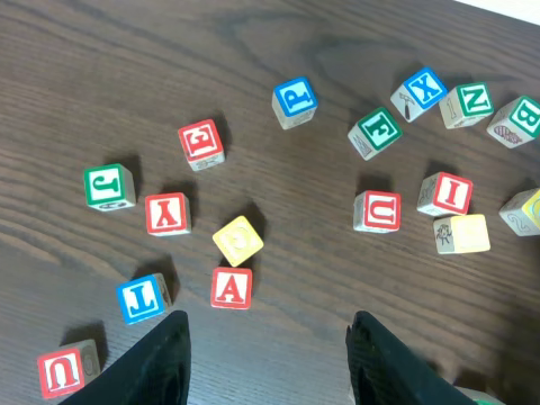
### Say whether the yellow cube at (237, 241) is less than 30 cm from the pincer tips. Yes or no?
yes

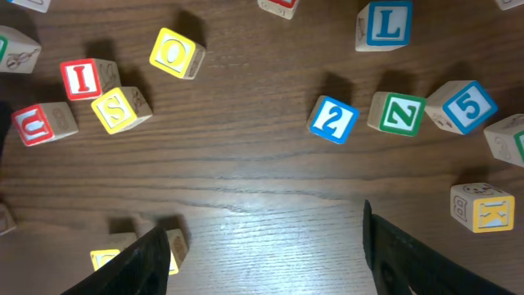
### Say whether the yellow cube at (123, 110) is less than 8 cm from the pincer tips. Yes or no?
no

